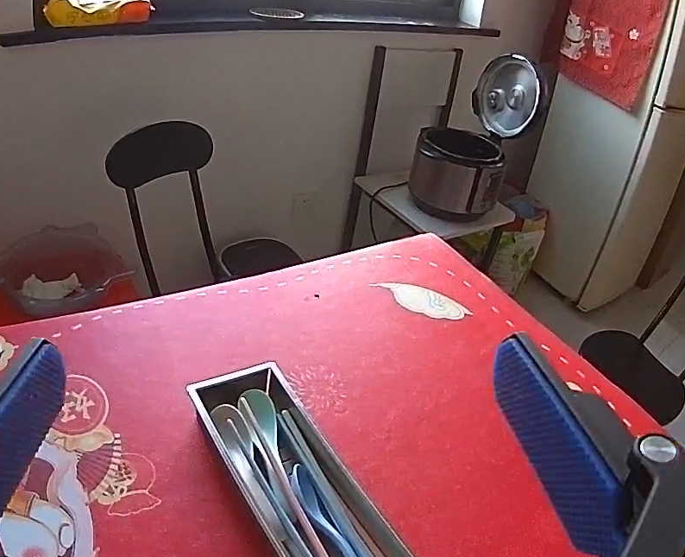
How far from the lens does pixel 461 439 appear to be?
0.555 metres

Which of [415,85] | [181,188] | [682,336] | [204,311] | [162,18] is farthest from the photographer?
[682,336]

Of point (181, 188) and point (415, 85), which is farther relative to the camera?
point (415, 85)

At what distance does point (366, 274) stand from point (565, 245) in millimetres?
1477

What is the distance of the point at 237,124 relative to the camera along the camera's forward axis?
1.374 m

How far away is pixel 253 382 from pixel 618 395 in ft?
1.518

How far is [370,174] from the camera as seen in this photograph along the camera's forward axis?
174.4 centimetres

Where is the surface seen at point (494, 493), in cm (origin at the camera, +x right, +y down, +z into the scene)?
(15.9, 22.5, 50.3)

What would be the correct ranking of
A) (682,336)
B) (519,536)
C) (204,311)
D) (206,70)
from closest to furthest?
(519,536) → (204,311) → (206,70) → (682,336)

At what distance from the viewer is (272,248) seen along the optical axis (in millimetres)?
1620

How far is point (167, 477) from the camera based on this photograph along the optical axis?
0.461 metres

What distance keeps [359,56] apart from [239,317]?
42.32 inches

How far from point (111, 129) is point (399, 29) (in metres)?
0.895

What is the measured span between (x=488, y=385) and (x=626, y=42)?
1.486 meters

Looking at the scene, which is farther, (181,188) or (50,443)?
(181,188)

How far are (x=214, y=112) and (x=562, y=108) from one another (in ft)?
4.277

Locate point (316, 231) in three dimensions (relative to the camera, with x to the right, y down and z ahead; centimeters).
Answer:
(-8.8, -16.0, 178.6)

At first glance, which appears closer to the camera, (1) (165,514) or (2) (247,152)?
(1) (165,514)

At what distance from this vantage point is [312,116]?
1.493 metres

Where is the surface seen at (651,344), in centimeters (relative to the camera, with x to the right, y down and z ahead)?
(127.5, 31.7, 192.1)

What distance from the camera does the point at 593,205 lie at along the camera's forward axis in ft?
5.957

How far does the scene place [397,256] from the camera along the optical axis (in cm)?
81.7

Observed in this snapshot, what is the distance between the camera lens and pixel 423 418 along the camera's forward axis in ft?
1.883
